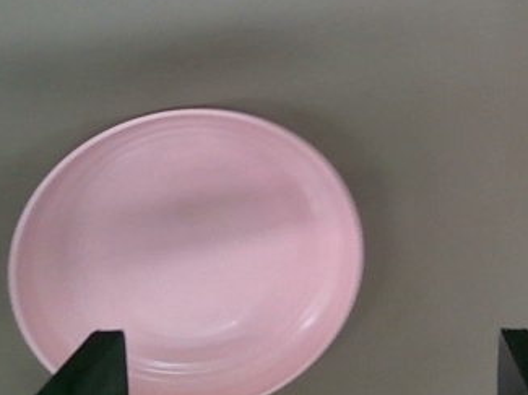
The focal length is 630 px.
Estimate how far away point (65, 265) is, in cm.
36.7
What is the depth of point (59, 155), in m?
0.356
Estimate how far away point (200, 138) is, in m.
0.368
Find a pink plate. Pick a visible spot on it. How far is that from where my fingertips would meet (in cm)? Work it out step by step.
Where the fingertips would meet: pixel (314, 342), depth ≈ 16.4 cm
Pink plate: pixel (195, 231), depth ≈ 38.4 cm
Forward = object depth − fingertip depth = 38.4 − 16.4 = 22.0 cm
Right of the fingertips ≈ -8.7 cm
Down from the fingertips ≈ 1.5 cm
Total distance = √(forward² + right² + down²) = √(22.0² + (-8.7)² + 1.5²) = 23.7 cm
